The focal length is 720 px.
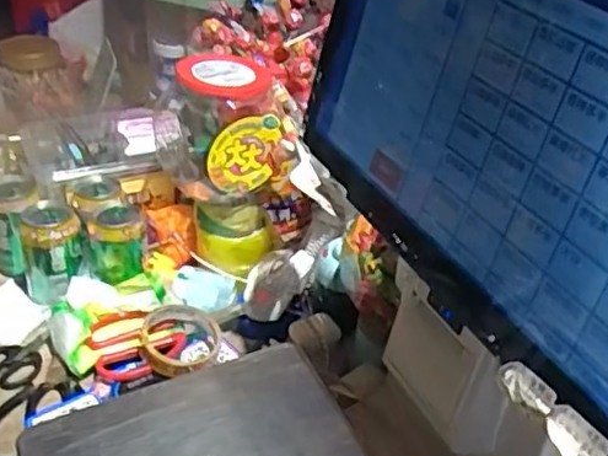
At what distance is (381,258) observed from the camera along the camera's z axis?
2.289 feet

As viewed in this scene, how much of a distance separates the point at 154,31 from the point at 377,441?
88.7 centimetres

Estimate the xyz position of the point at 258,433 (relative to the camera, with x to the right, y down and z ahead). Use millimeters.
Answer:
(-38, 178, 639)

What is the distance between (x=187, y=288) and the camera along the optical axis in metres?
0.891

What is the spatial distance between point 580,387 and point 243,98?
56.8 centimetres

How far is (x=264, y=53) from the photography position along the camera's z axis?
0.928m

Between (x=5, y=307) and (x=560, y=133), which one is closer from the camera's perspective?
(x=560, y=133)

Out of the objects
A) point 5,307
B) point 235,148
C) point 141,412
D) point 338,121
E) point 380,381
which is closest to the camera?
point 338,121

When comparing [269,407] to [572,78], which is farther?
[269,407]

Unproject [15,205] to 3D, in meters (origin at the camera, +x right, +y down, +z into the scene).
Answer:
(-0.343, -0.027, 0.903)

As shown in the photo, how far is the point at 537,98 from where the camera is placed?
1.279ft

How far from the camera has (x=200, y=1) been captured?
1.066m

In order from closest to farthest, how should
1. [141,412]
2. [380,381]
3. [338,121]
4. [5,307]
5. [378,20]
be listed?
[378,20] < [338,121] < [141,412] < [380,381] < [5,307]

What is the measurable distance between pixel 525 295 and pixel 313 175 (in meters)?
0.251

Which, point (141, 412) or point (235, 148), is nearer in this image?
point (141, 412)

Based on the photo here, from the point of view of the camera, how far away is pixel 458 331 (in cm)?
52.3

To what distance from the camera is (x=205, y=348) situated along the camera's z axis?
0.854 metres

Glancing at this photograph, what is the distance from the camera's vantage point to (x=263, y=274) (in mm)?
871

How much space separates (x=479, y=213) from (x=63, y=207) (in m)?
0.612

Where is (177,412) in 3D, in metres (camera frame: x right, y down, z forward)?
(-0.109, 0.161, 0.651)

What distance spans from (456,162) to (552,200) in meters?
0.083

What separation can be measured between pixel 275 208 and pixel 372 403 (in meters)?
0.377

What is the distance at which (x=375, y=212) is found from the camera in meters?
0.534
